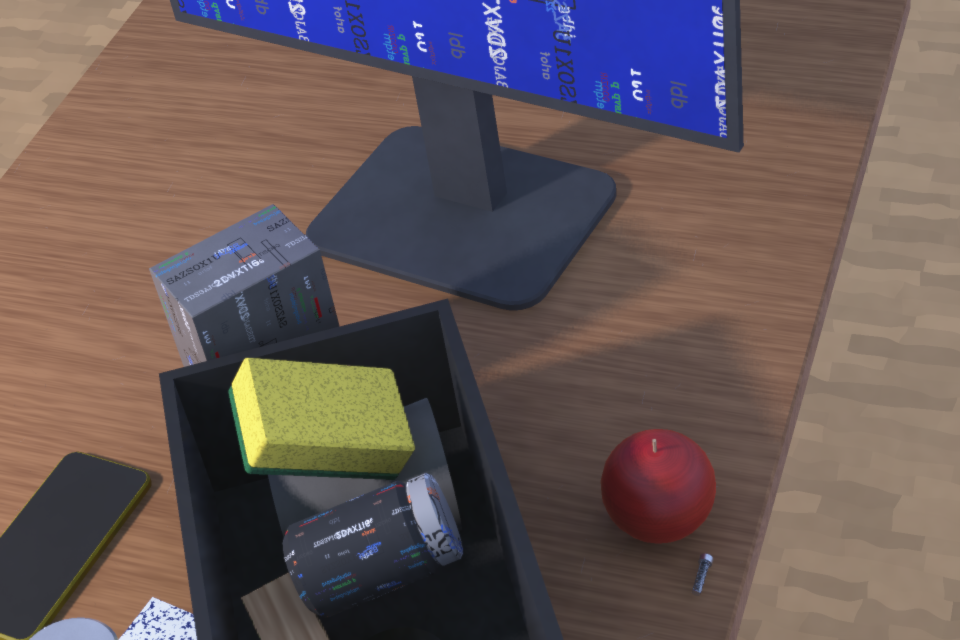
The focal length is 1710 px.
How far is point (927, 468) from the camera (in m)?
2.201
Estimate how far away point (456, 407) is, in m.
1.215
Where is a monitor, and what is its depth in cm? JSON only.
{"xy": [464, 182], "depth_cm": 137.9}
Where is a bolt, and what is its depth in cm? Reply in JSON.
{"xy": [702, 573], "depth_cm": 110.5}
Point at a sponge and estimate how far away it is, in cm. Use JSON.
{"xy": [320, 420], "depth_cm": 105.9}
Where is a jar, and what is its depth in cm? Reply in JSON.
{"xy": [371, 545], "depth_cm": 101.1}
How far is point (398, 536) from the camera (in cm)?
101.0
